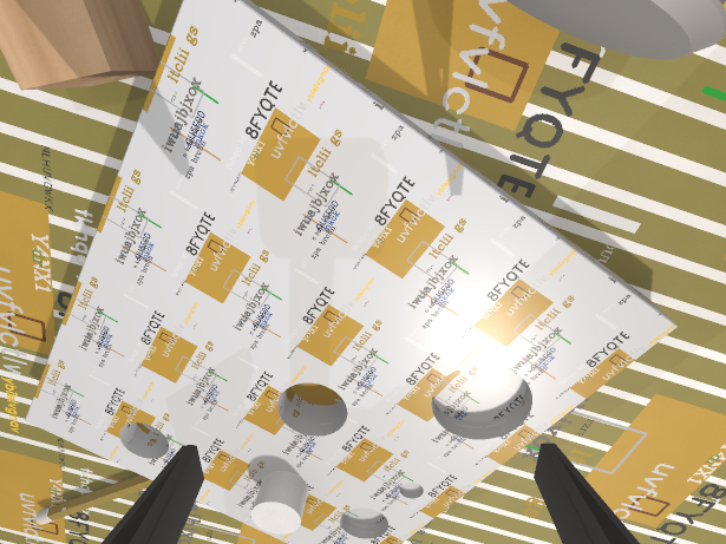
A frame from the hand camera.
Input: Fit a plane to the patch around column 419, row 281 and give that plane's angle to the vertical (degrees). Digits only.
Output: 90
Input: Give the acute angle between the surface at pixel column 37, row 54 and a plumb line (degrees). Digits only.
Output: 90
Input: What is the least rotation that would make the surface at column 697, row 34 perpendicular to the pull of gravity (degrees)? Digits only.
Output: 61
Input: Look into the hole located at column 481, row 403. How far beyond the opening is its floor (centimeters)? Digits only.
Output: 1
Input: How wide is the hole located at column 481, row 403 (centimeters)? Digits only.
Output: 4
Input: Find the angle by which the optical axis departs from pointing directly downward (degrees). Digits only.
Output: 26
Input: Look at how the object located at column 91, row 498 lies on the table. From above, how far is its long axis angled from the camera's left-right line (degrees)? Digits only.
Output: 28
